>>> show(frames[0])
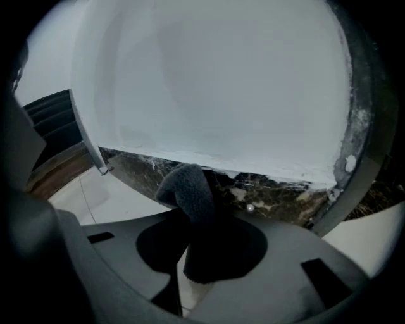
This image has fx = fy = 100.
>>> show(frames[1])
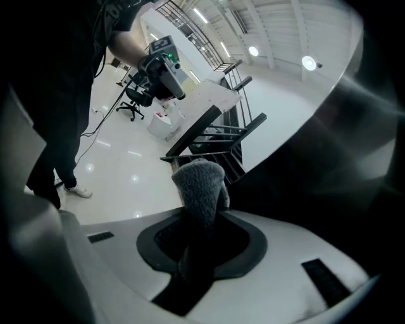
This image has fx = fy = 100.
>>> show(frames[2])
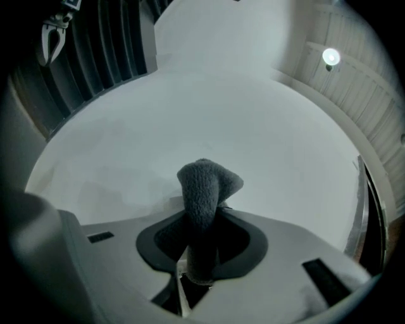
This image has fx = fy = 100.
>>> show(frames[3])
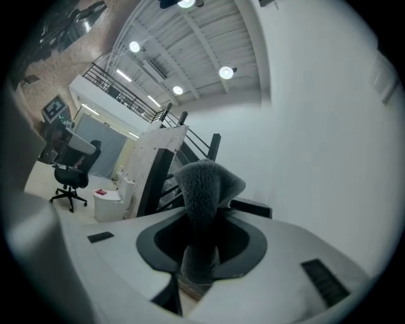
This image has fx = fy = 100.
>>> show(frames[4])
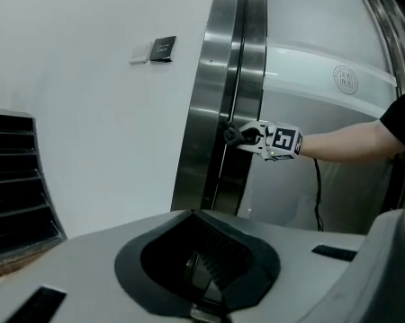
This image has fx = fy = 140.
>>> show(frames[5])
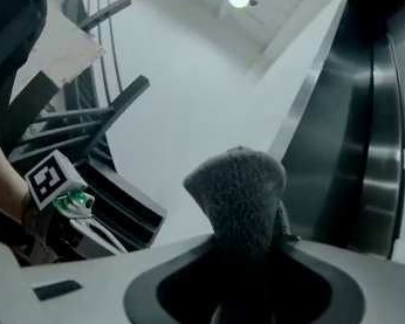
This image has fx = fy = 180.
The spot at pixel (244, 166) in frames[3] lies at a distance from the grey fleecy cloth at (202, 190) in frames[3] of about 2701 millimeters.
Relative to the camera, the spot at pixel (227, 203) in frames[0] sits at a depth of 113 millimeters.
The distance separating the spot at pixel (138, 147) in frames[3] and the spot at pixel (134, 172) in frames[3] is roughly 685 millimeters.
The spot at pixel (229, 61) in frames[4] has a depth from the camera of 255 millimeters.
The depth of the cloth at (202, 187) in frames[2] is 83 millimeters.
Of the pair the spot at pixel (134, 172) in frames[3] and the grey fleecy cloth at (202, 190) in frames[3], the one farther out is the spot at pixel (134, 172) in frames[3].
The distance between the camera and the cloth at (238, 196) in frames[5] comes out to 84 millimeters.
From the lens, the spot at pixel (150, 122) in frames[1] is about 2110 millimeters away.
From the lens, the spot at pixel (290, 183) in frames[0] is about 70 millimeters away.
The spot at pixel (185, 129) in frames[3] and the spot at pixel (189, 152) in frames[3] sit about 1222 millimeters from each other.
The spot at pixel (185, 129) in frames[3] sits 1335 millimeters from the camera.
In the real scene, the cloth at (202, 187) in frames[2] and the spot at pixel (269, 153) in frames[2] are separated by 185 millimeters, point to point.
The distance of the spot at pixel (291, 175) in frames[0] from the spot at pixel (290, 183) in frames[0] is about 8 millimeters.
